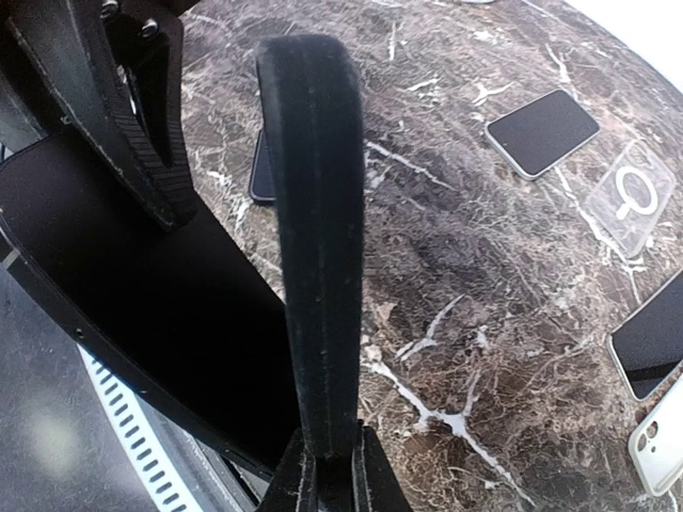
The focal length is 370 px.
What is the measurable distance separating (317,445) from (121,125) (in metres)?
0.086

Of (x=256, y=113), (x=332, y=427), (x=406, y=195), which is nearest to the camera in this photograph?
(x=332, y=427)

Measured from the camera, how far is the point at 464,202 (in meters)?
0.305

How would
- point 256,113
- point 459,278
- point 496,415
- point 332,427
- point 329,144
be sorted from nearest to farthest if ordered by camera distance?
point 329,144, point 332,427, point 496,415, point 459,278, point 256,113

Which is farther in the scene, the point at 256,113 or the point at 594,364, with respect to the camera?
the point at 256,113

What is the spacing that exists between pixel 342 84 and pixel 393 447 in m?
0.259

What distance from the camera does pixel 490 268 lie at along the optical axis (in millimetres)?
281

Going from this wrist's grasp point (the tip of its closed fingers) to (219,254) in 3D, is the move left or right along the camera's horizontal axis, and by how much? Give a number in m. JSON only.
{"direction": "left", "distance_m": 0.033}

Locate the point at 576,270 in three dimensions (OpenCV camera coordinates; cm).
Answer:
(21.5, 1.2, 27.1)

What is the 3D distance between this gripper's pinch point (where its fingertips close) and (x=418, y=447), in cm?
18.0

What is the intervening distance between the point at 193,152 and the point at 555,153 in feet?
1.214

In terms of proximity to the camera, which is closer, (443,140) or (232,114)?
(443,140)

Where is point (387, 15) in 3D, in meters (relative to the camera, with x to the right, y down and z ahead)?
(0.076, -0.326, 0.416)

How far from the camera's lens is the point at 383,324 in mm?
274

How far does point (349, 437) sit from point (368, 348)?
199 millimetres

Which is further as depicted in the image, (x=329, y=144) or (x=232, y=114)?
(x=232, y=114)

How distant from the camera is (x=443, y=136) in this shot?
13.10 inches

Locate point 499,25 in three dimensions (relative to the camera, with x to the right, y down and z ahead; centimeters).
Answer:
(23.2, -31.9, 39.7)

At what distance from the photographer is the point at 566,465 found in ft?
0.705

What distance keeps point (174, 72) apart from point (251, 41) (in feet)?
1.296

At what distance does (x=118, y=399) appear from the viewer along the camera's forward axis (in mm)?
267

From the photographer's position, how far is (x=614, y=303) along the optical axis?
0.256m

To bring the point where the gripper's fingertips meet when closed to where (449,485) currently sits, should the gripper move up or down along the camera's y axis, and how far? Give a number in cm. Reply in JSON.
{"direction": "down", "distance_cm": 11.7}

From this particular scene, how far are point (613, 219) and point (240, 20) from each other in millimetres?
532

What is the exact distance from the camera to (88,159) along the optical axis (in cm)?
7.0

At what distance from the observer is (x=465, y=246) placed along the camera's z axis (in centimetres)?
29.0

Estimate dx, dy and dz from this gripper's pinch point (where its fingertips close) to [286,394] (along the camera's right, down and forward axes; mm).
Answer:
(-13, -12, 7)
